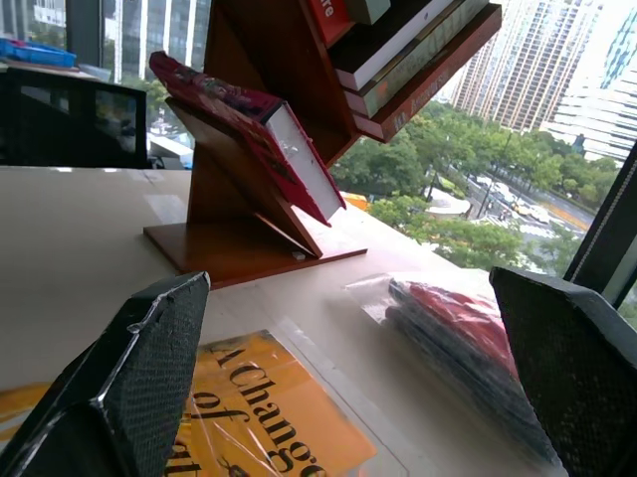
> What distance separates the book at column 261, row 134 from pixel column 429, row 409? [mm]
267 millimeters
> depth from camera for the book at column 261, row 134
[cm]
33.2 centimeters
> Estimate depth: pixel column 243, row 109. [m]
0.322 meters
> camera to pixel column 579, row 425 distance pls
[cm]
6.8 centimeters
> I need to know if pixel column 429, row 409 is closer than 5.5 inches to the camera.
no
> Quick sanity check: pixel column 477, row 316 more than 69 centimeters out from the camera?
no
